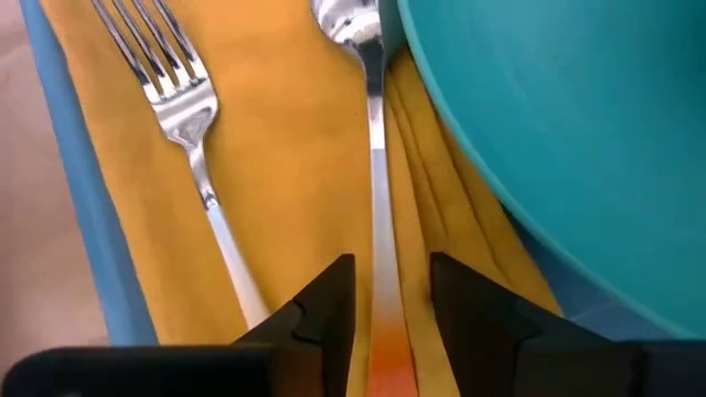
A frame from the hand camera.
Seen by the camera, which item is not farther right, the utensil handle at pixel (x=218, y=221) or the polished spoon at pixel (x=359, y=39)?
The utensil handle

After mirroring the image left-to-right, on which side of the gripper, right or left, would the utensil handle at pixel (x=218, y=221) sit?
Right

